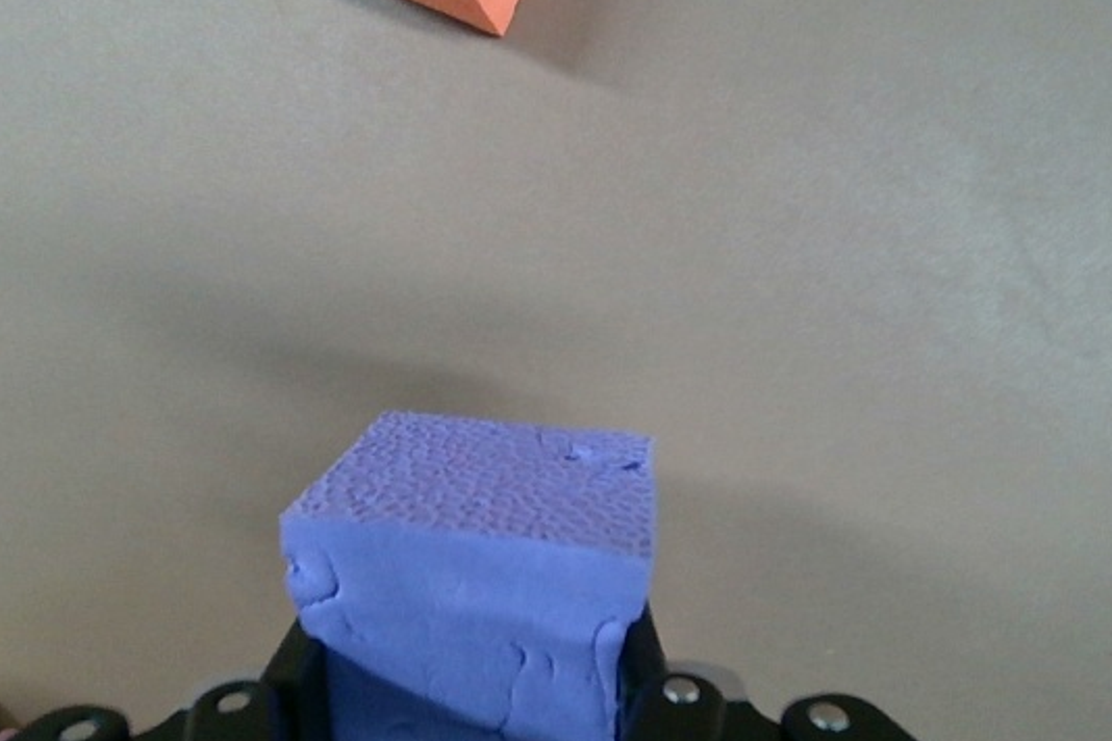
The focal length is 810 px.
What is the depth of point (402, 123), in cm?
28.8
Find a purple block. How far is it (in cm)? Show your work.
Pixel: (469, 556)
Endpoints: (297, 605), (622, 635)
Size in pixels = √((622 - 297)² + (635 - 605)²) = 326 px
True size ≈ 5.3 cm
Distance from the camera = focal length × true size / size in pixels = 810 × 5.3 / 326 = 13.2 cm
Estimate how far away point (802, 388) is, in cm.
26.9
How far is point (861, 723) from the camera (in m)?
0.104
